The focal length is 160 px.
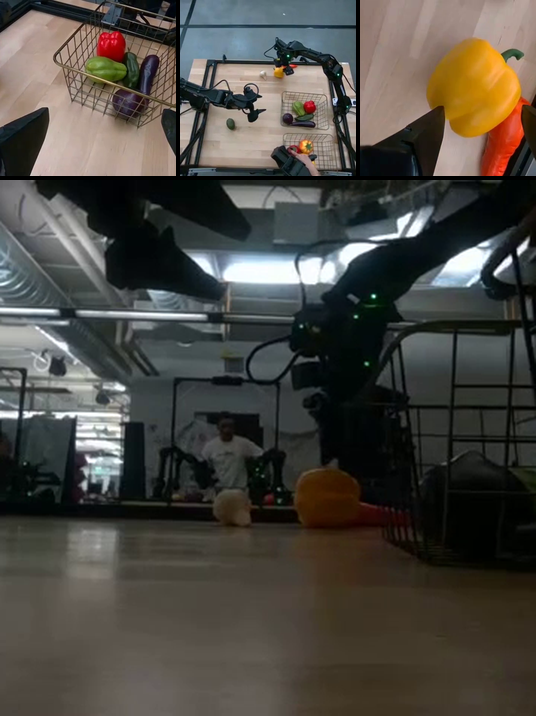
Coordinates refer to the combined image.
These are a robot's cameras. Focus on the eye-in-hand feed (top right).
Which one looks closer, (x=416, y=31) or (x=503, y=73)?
(x=503, y=73)

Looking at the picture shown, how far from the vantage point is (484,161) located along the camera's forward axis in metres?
0.183

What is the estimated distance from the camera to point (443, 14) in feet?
0.560

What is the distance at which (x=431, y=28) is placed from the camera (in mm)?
173

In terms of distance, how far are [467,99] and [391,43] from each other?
110 millimetres

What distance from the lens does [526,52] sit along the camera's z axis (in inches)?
6.92

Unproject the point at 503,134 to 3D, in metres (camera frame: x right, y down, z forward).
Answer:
(0.058, 0.049, 0.160)

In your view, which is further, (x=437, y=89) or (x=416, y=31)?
(x=416, y=31)

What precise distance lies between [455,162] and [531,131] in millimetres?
138

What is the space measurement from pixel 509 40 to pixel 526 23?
0.027 m

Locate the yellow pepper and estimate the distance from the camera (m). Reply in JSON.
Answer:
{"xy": [473, 93], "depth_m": 0.117}

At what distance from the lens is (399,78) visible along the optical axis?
18.2 centimetres

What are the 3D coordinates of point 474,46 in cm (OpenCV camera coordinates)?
(2.1, -3.3, 12.3)

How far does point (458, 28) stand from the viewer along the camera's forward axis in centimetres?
17.3

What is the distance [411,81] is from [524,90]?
13.3 centimetres

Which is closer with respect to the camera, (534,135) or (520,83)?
(534,135)

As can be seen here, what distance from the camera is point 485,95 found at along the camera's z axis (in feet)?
0.382

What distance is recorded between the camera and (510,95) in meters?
0.118
